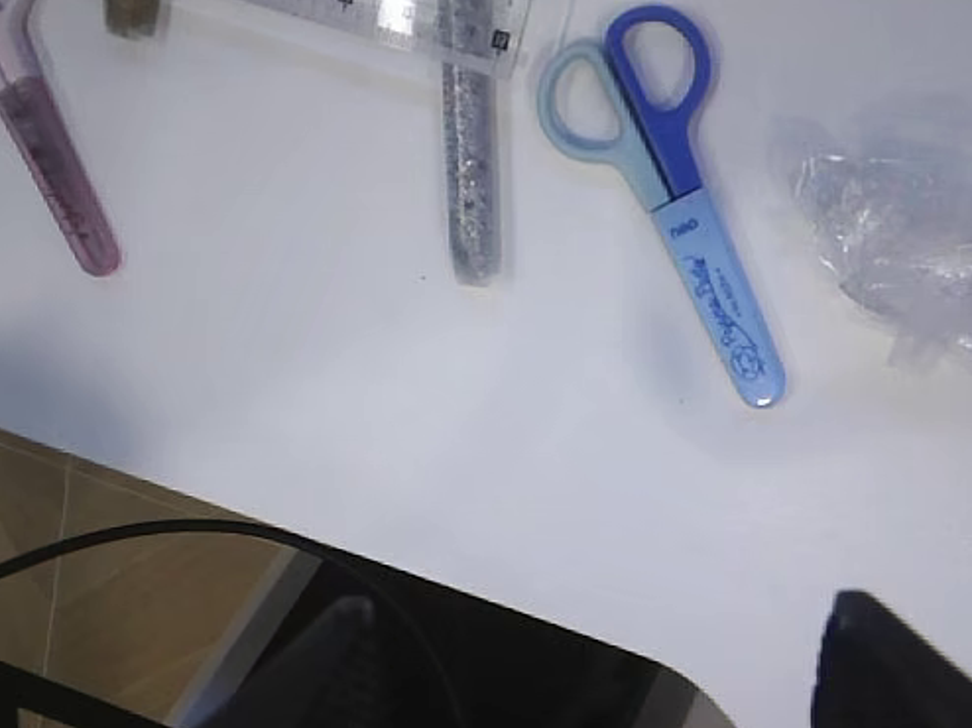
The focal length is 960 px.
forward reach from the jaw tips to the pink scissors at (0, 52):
26 cm
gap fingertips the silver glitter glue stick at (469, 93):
22 cm
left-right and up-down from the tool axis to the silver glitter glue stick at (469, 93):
3 cm to the left; 4 cm up
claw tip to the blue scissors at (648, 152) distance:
20 cm
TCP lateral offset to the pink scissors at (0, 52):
20 cm to the left
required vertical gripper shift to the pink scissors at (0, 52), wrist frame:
5 cm up
